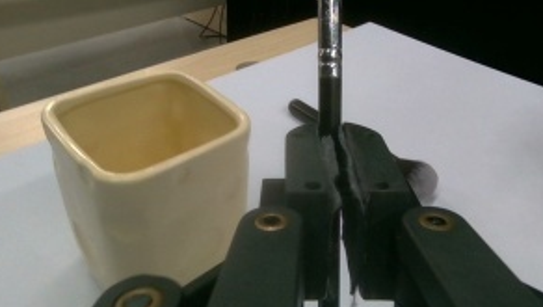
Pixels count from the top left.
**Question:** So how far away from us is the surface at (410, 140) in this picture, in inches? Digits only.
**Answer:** 15.5

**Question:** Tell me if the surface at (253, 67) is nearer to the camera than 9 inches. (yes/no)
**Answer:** no

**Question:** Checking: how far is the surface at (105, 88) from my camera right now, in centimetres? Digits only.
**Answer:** 21.8

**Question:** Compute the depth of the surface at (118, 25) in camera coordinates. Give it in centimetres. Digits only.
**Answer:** 154.4

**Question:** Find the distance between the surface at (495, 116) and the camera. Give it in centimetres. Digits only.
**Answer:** 44.6

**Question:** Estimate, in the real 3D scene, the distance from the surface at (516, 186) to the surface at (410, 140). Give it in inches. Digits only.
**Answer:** 4.0

